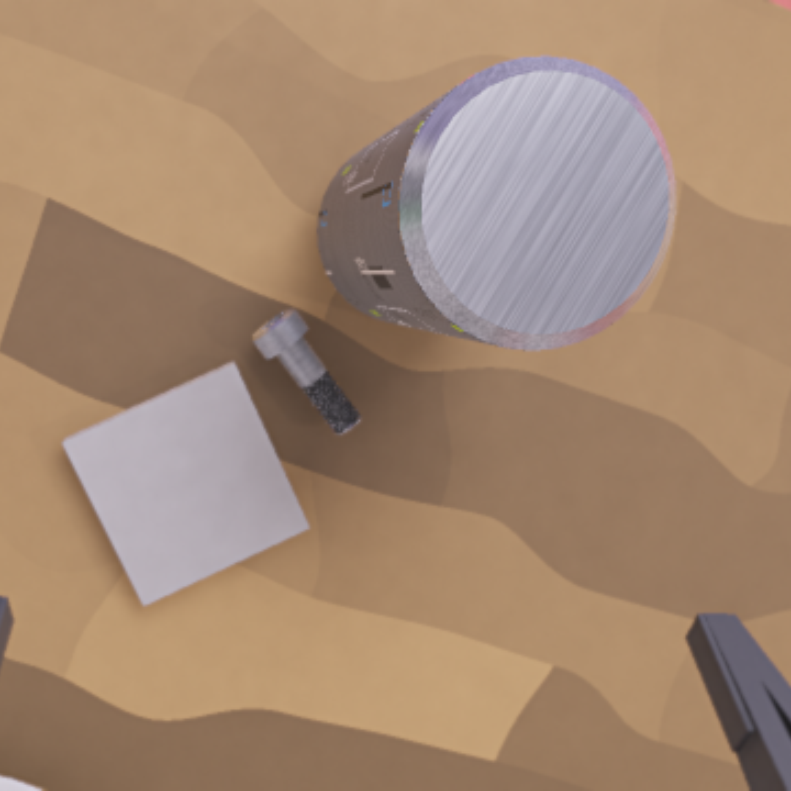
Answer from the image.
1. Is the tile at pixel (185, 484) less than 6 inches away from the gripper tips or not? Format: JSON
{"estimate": false}
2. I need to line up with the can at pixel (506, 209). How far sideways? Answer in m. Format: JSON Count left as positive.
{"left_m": -0.041}
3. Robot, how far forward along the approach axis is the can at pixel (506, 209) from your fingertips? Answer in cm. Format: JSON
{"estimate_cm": 11.4}
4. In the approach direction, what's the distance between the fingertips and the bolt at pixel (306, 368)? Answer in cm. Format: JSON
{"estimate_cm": 17.7}
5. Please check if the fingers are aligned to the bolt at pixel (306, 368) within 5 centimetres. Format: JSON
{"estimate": false}
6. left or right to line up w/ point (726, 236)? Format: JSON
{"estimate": "right"}
